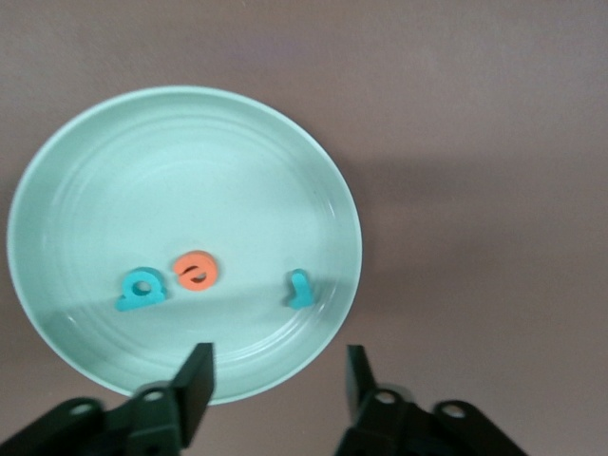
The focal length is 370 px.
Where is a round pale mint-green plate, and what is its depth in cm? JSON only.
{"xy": [181, 162], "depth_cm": 21.5}
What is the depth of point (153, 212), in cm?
22.1
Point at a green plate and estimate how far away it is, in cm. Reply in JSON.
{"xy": [95, 153], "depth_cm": 20.0}
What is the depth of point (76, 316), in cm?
22.4
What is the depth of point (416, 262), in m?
0.264
